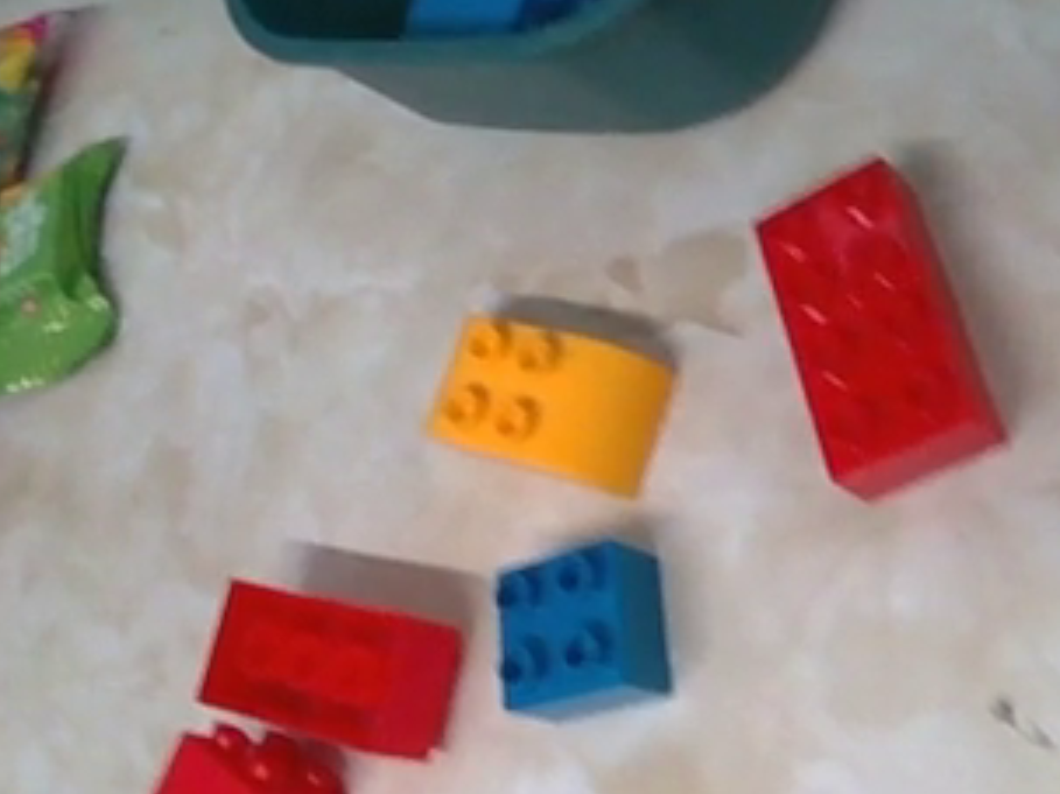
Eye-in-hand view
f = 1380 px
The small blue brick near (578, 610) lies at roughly 290 mm from the camera.
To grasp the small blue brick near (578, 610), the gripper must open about 36 mm.
